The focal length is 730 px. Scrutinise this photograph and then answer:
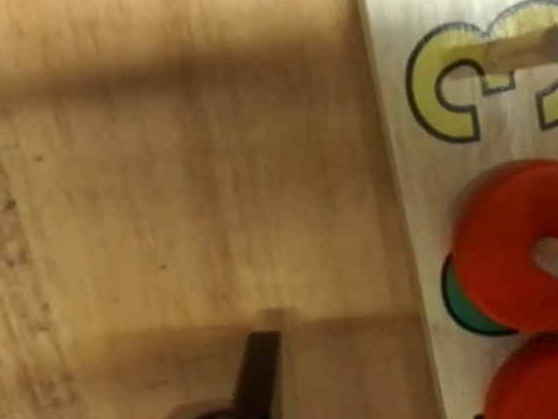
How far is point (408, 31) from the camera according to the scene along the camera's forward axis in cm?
16.3

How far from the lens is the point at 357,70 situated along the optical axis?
167 millimetres

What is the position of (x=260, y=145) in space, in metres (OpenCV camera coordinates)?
(-0.004, -0.014, 0.169)

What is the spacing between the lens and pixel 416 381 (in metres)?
0.178

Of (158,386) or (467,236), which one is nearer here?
(467,236)

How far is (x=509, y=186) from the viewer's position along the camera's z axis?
0.153 metres

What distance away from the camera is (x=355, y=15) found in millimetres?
165

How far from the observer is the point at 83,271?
6.83 inches

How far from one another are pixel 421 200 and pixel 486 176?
0.016m

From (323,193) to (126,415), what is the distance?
0.239 ft

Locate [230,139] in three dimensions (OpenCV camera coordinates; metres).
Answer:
(-0.011, -0.016, 0.169)

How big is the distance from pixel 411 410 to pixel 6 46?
0.126 m

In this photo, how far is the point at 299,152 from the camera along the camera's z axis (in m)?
0.169

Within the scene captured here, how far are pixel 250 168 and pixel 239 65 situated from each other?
0.023m

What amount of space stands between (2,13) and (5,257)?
0.054m

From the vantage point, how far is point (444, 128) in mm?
166

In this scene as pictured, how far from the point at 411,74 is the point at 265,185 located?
41 millimetres

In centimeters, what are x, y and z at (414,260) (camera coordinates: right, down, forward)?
(3.2, 1.2, 17.0)

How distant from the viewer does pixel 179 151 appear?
16.9cm

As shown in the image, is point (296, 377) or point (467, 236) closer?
point (467, 236)
